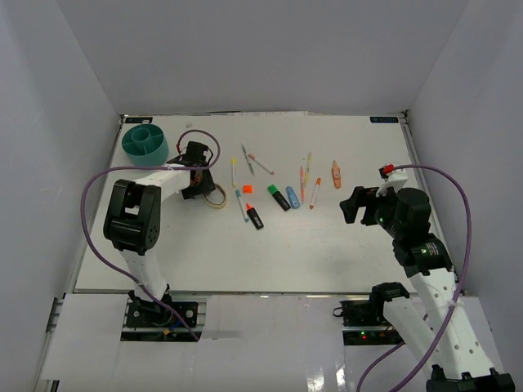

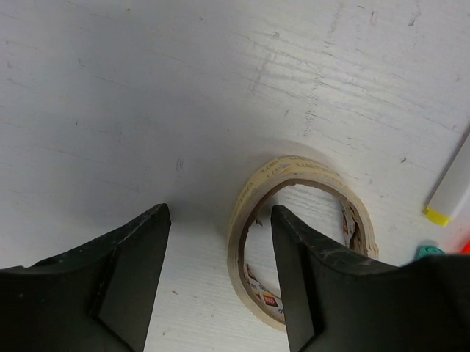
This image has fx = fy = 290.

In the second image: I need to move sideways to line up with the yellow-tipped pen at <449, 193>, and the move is 4.7 inches to the right.
